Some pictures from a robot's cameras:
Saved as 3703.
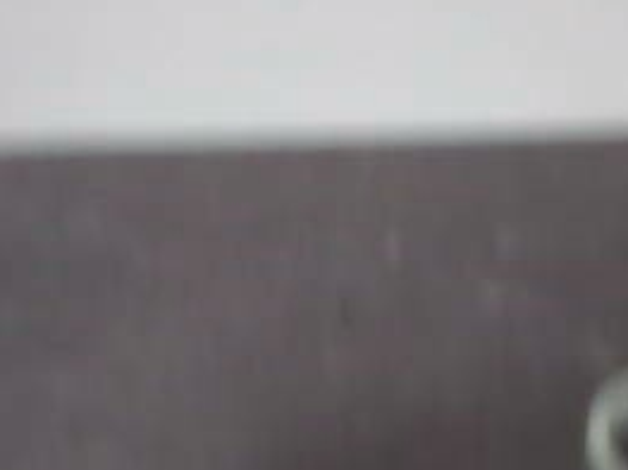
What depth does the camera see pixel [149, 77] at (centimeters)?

It's about 79.3 centimetres away.

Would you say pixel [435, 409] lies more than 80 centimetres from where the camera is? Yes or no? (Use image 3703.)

no

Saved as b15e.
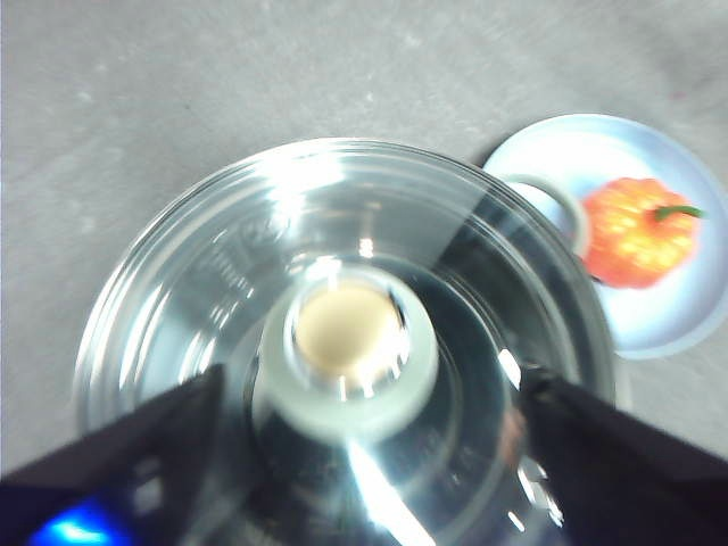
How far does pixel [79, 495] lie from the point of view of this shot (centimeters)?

It's 7.5 centimetres away.

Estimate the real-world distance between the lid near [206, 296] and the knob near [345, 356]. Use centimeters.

The distance is about 13.9 centimetres.

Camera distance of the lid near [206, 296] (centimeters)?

It's roughly 29.1 centimetres from the lens.

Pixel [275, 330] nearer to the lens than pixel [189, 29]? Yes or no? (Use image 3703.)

yes

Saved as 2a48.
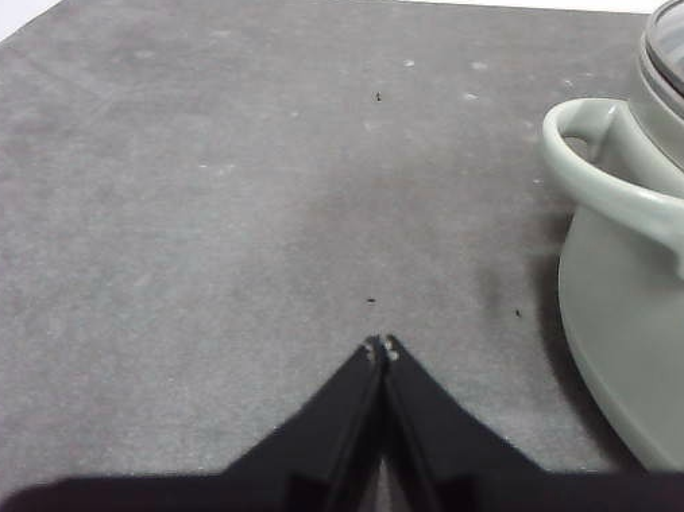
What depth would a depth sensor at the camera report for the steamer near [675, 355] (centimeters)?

About 18.7 centimetres.

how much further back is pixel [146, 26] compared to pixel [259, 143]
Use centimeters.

Looks like 19.0 centimetres.

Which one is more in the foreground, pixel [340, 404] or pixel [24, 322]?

Looks like pixel [340, 404].

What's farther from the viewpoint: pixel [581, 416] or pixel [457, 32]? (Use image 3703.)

Pixel [457, 32] is further away.

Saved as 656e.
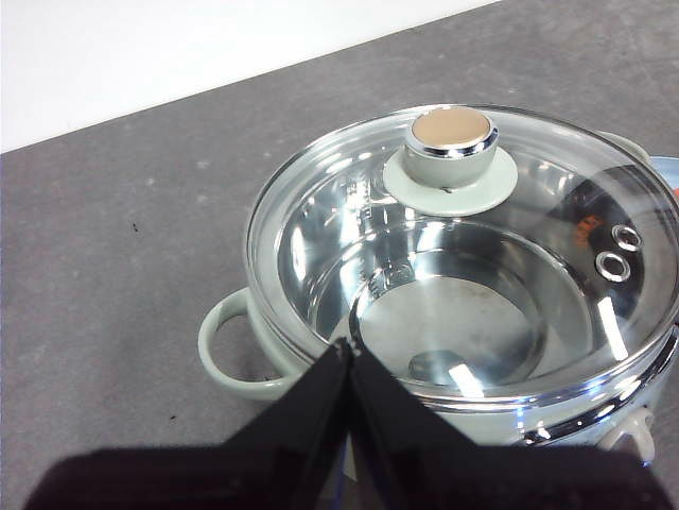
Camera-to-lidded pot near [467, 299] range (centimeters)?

That's 36.1 centimetres.

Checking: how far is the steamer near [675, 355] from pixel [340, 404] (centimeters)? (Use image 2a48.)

Looks like 13.7 centimetres.

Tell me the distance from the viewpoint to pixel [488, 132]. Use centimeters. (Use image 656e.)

Estimated at 23.3 centimetres.

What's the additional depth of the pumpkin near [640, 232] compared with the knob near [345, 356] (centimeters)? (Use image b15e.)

by 16.7 centimetres

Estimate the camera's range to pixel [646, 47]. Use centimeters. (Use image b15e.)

Depth: 48.5 centimetres.

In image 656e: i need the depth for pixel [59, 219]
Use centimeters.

About 55.6 centimetres.

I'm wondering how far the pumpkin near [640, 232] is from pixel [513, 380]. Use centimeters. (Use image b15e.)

About 14.9 centimetres.

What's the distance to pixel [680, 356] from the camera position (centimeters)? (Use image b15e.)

Roughly 37.9 centimetres from the viewpoint.

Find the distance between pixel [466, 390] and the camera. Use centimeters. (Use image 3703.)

It's about 48.1 centimetres away.

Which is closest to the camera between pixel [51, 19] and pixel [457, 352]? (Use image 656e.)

That would be pixel [457, 352].

